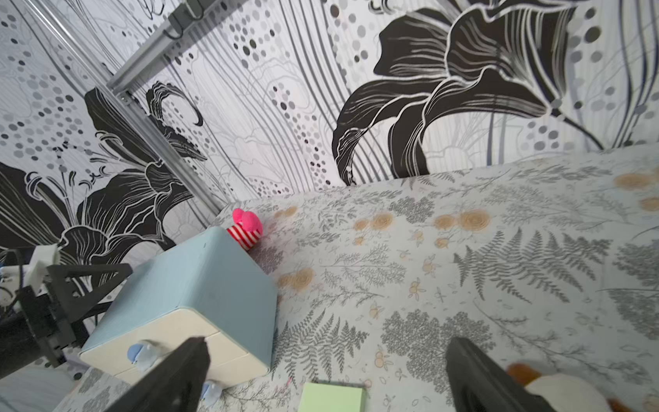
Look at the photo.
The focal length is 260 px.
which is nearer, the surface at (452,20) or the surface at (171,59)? surface at (452,20)
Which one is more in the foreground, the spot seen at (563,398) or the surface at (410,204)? spot seen at (563,398)
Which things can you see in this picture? There is a leaf-patterned tablecloth, a light blue and white boxy object, a bright pink item with a striped part, a pale green square, a blurry round white thing, a black mechanical device at the left, dark blurry gripper fingers and a floral backdrop.
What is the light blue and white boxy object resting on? A patterned tablecloth
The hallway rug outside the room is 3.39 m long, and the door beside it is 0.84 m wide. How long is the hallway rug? The hallway rug is 3.39 m long.
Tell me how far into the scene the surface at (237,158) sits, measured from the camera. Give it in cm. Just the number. 71.9
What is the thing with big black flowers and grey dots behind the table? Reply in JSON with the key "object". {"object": "patterned backdrop"}
